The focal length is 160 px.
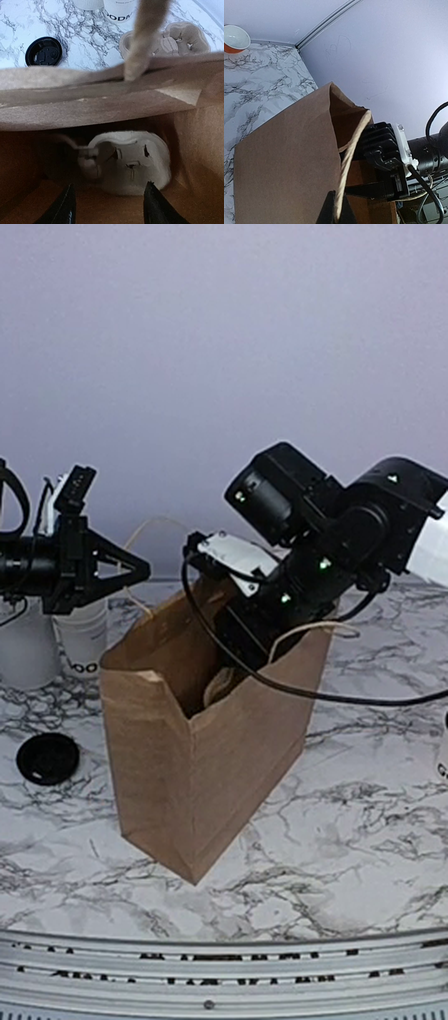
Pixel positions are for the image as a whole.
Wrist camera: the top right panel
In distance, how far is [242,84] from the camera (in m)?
0.43

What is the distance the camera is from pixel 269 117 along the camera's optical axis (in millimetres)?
465

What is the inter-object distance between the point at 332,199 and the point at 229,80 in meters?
0.47

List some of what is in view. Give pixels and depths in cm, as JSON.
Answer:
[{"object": "orange bowl", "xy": [234, 38], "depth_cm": 42.9}]

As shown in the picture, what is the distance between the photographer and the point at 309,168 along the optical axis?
14.6 centimetres

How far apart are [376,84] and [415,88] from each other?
0.598 feet

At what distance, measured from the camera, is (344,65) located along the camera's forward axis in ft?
2.51

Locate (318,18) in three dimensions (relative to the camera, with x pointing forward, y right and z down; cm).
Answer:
(69.0, -8.4, -46.3)

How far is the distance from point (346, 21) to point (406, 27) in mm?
295

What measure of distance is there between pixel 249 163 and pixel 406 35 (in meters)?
0.74

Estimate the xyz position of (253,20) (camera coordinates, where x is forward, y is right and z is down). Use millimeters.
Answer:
(457, -302, -335)

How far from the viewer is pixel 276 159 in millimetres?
187

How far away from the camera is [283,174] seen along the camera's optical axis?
17.0 centimetres

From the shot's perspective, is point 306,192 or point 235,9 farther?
point 235,9

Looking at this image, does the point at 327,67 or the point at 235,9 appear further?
the point at 327,67

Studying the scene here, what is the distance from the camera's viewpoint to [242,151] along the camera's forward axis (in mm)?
279

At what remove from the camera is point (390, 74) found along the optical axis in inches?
26.99
